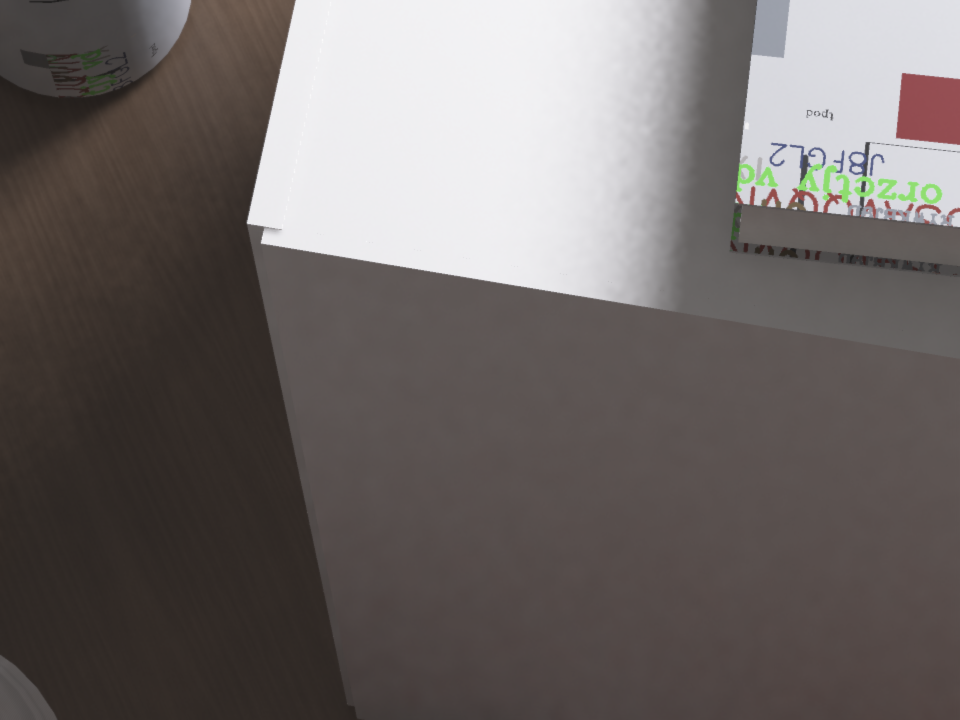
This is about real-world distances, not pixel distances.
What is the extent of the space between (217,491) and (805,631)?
25.8 centimetres

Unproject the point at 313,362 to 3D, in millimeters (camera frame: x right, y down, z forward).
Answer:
(-36, 1, 829)

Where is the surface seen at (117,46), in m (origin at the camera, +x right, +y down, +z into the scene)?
(-0.111, -0.096, 1.168)

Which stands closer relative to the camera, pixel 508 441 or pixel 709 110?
pixel 709 110

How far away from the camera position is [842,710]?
1021 mm

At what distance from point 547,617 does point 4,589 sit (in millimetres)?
226

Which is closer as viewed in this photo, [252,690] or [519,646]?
[519,646]

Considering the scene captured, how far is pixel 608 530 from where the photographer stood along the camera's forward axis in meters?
0.906

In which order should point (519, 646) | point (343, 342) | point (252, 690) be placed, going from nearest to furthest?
1. point (343, 342)
2. point (519, 646)
3. point (252, 690)

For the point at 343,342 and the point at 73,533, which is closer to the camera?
the point at 343,342

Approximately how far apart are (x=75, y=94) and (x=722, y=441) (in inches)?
16.43

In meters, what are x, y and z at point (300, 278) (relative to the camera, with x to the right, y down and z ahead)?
(-0.037, -0.017, 0.780)

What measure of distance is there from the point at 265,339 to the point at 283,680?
108 mm

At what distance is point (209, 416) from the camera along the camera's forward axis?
3.819 feet

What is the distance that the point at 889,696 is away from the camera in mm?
1000

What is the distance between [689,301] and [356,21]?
9.1 cm

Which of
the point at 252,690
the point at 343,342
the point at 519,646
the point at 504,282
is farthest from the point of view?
the point at 252,690

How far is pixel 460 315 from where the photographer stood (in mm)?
783

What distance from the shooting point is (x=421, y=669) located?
3.487 feet

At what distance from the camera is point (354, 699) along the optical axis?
1.110m

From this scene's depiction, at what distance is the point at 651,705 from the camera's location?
105.4cm

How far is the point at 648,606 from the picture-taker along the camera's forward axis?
0.961 m

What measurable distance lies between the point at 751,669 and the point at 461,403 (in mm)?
193
